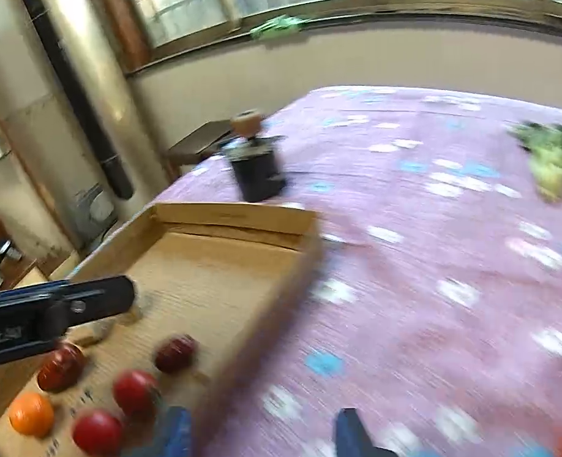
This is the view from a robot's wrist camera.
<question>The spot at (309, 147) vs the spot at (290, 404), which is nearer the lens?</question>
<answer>The spot at (290, 404).</answer>
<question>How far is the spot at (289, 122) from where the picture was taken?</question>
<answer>59.1cm.</answer>
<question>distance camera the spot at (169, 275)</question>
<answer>33.1cm.</answer>
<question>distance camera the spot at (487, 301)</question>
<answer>22.3cm.</answer>
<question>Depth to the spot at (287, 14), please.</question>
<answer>142.3cm.</answer>
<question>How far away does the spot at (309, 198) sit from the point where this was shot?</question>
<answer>38.2cm.</answer>
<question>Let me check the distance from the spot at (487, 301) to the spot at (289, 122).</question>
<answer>44.3cm.</answer>
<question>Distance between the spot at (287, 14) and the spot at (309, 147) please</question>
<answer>124.1cm.</answer>
